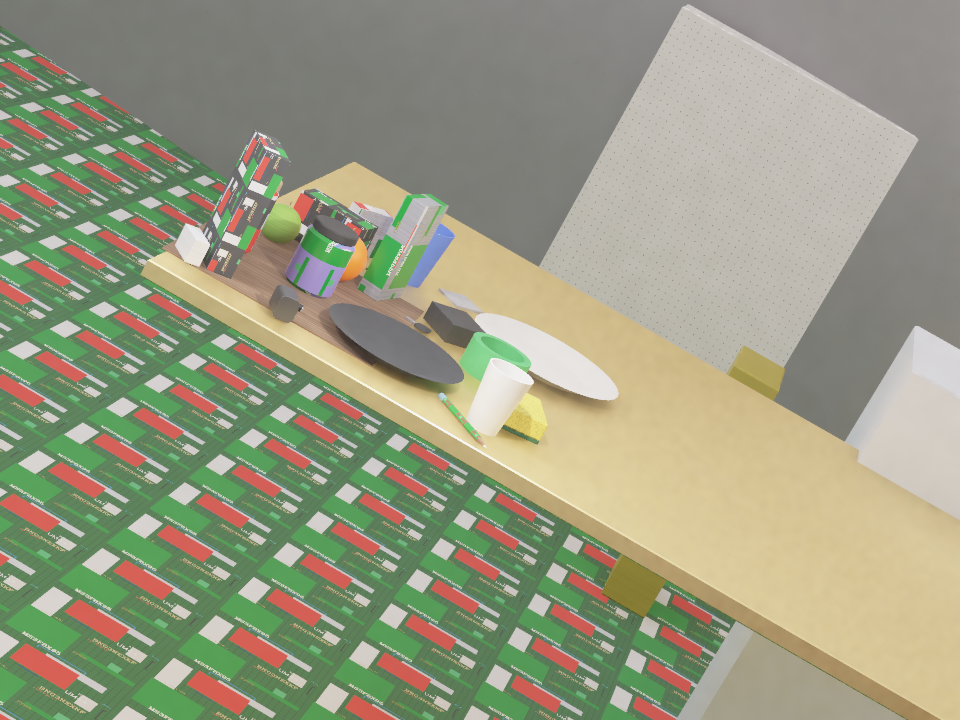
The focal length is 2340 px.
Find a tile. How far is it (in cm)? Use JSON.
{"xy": [460, 301], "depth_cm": 387.2}
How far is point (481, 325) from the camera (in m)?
3.751
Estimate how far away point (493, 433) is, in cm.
331.6
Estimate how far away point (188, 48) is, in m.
7.368
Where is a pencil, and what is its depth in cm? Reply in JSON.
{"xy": [461, 419], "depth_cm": 329.7}
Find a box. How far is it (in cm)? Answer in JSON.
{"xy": [451, 324], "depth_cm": 362.3}
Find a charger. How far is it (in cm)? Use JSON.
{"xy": [284, 303], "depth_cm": 329.9}
